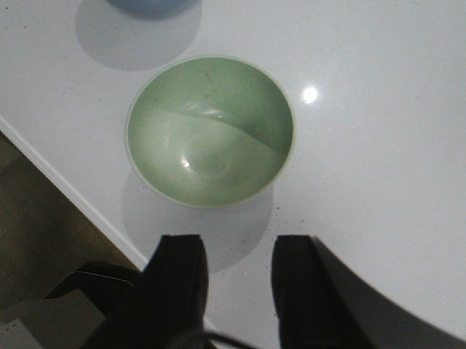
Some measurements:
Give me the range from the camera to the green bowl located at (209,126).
32 centimetres.
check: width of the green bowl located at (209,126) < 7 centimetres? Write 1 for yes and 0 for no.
0
